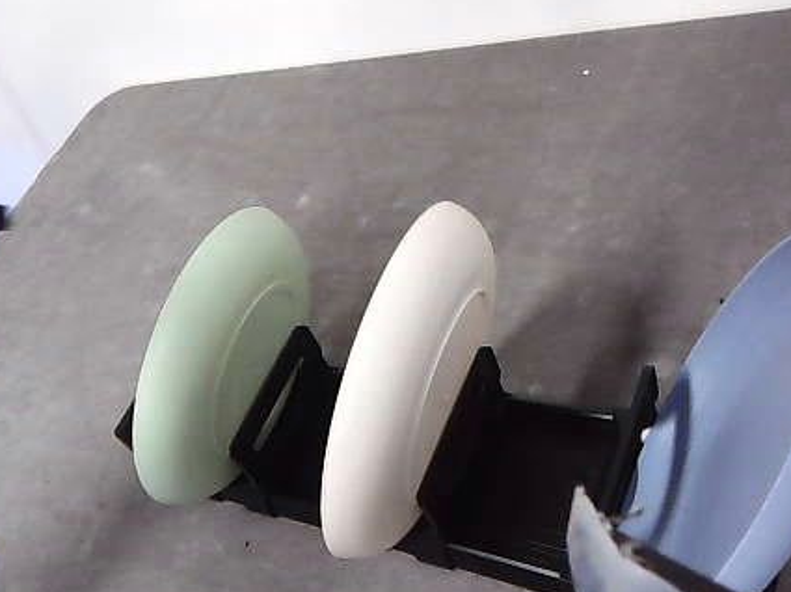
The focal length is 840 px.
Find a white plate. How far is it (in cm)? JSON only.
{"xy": [429, 319], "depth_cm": 37.6}
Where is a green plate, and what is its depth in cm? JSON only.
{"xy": [233, 306], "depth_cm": 47.4}
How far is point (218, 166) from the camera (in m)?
0.89
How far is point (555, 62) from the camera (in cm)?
73.9
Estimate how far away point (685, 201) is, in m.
0.58
